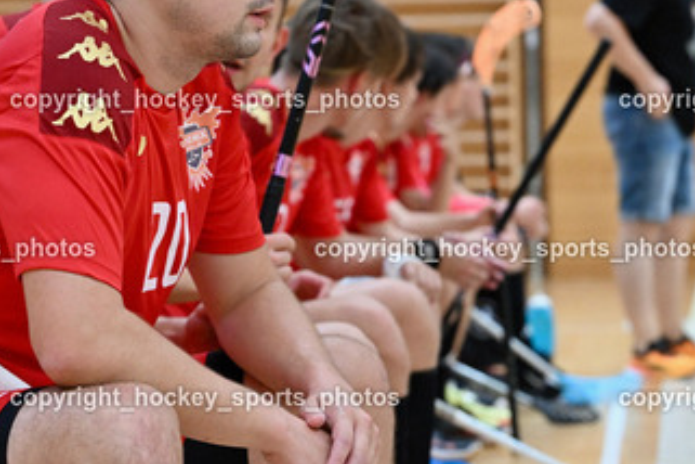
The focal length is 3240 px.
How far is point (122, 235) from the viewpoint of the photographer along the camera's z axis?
3.30 meters

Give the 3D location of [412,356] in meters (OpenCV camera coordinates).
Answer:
(0.12, 0.23, 6.00)

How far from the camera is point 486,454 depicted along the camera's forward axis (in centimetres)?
917

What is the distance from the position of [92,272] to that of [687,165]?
939 cm

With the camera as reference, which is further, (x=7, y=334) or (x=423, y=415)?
(x=423, y=415)

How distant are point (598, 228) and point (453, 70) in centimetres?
917

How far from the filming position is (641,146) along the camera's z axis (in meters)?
11.8

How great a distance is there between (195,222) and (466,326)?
6.28 m

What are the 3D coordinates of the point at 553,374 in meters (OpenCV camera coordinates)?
(0.68, 0.47, 10.80)

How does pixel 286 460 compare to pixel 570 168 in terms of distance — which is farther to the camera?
pixel 570 168

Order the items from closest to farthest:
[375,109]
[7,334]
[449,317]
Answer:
[7,334]
[375,109]
[449,317]

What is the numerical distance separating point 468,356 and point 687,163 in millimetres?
1925

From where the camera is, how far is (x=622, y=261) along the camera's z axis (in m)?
11.6

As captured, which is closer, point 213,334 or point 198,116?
point 198,116

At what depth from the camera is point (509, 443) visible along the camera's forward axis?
754cm

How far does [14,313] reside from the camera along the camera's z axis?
3.44 metres

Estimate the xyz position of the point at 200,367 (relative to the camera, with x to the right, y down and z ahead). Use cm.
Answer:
(-15, 14, 337)

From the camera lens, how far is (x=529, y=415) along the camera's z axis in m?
10.3

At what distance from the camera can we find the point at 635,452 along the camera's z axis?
8938mm

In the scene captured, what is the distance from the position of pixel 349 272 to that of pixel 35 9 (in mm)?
3220

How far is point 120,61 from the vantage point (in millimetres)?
3402

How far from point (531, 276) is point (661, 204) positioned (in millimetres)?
7206

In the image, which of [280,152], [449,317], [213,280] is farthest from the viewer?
[449,317]
